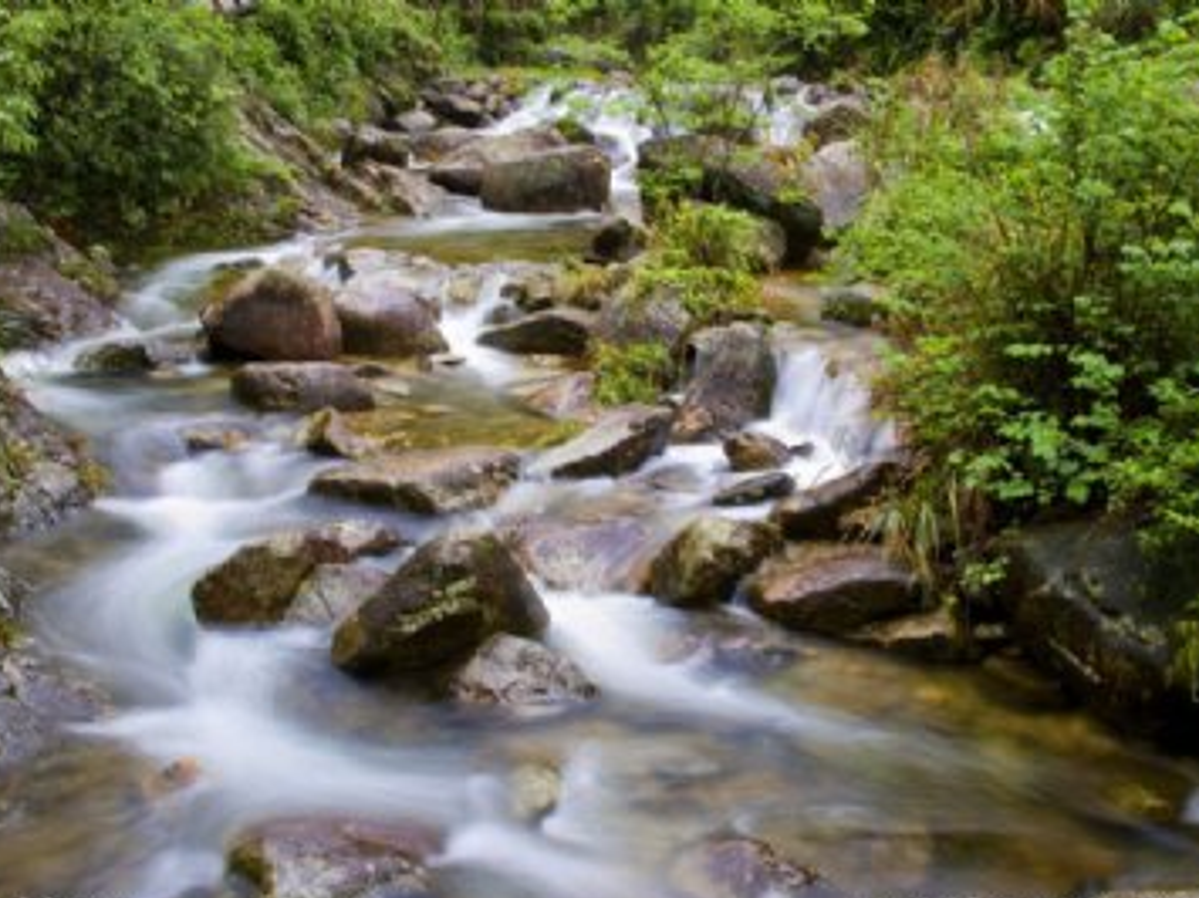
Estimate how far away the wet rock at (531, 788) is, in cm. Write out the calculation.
Edges: (534, 760), (534, 823)
True size ~ 25.1 cm
Size in pixels = 823 - 760 = 63 px
Focal length ~ 1330 px
Depth = focal length * true size / size in pixels = 1330 * 25.1 / 63 = 529.9 cm
